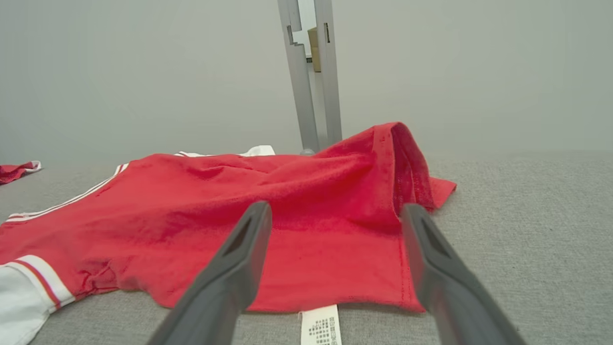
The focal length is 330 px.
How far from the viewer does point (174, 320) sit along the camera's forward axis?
6.8cm

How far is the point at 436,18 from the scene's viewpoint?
59.3 centimetres

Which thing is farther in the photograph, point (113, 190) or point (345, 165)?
point (113, 190)

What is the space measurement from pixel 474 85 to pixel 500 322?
67.6 centimetres

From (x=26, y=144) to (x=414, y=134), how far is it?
1043 millimetres

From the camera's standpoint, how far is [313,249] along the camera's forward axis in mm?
266

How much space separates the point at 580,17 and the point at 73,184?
33.82 inches

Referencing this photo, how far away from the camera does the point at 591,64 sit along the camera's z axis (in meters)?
0.58

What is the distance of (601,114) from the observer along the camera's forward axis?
2.022ft

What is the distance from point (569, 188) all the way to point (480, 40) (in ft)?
1.28

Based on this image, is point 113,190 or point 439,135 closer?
point 113,190

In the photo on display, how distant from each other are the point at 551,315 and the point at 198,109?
75.4 centimetres

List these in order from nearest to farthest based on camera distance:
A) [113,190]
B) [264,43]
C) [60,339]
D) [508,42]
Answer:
[60,339] < [113,190] < [508,42] < [264,43]

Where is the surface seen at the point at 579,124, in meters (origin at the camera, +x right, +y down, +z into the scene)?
(0.558, -0.098, 0.634)

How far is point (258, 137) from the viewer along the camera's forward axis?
791 millimetres

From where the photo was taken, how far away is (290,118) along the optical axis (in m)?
0.75

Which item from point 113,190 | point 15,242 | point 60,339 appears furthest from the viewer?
point 113,190

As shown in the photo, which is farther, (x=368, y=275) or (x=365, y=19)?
(x=365, y=19)

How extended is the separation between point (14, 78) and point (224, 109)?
548 mm

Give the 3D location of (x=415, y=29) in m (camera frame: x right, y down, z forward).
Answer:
(0.204, -0.267, 0.609)

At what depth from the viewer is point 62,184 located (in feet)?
1.54

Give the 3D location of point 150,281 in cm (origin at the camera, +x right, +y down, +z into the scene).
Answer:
(-11.6, 8.1, 24.7)

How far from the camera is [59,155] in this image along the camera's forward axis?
3.058ft
